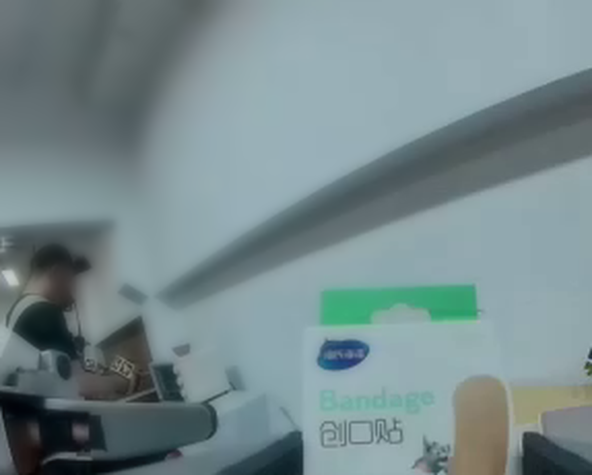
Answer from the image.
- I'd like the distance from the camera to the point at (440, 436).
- Close to 7.2 centimeters.
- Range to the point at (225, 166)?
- That's 150.4 centimeters.
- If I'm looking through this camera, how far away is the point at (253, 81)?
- The camera is 136.6 centimeters from the point at (253, 81).
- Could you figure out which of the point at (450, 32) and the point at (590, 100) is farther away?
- Looks like the point at (450, 32).
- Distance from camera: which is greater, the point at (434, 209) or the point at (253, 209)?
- Probably the point at (253, 209).
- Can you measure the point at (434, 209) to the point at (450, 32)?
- They're about 50.3 centimeters apart.
